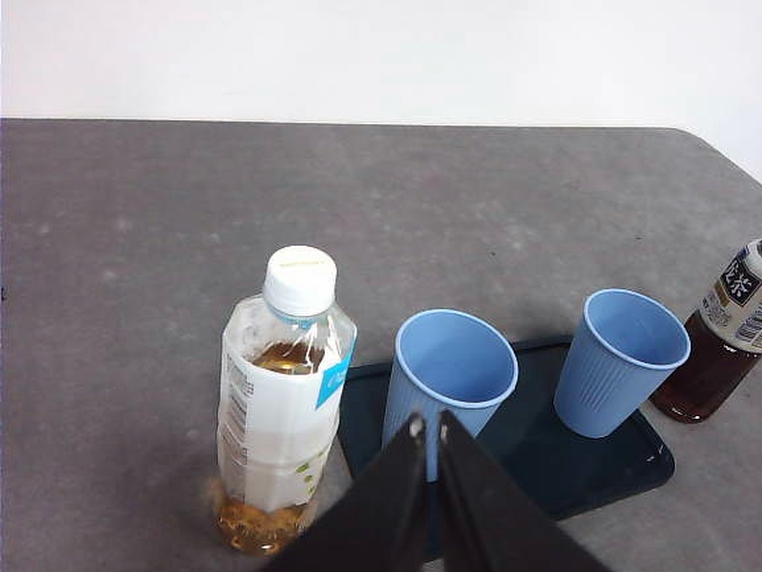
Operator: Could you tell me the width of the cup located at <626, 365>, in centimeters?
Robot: I'd estimate 7.4 centimetres.
